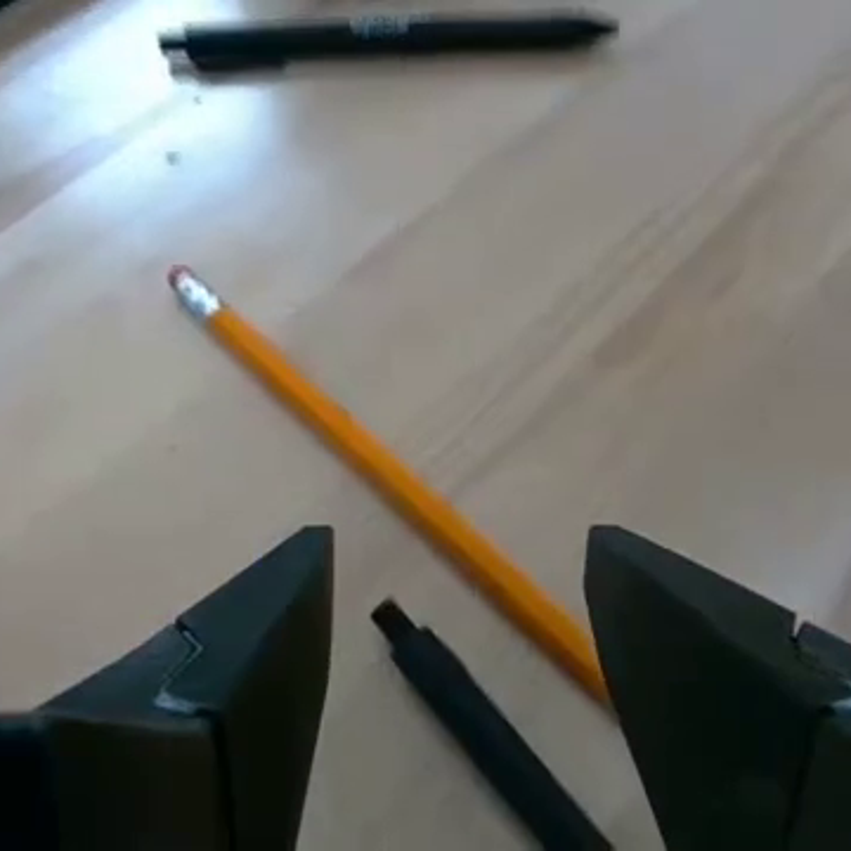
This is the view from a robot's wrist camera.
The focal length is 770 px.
Input: A helper must lay a rope straight from the camera to one object. Which requires the shortest rope, the black pen at (218, 46) or the orange pencil at (507, 587)? Return JSON.
Output: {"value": "the orange pencil"}
Input: If the arm drove the camera straight at either of the black pen at (218, 46) or the orange pencil at (507, 587) at the same speed, which would leave more time to stop before impact? Return JSON.
Output: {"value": "the black pen"}
Input: If a scanner moves across this frame left to right, which of the black pen at (218, 46) or the orange pencil at (507, 587) gets scanned earlier? Return JSON.
Output: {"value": "the black pen"}
Input: If the black pen at (218, 46) were moved farther out on its current side of the gripper, which way would it go in the image, left or right? Return JSON.
Output: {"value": "left"}
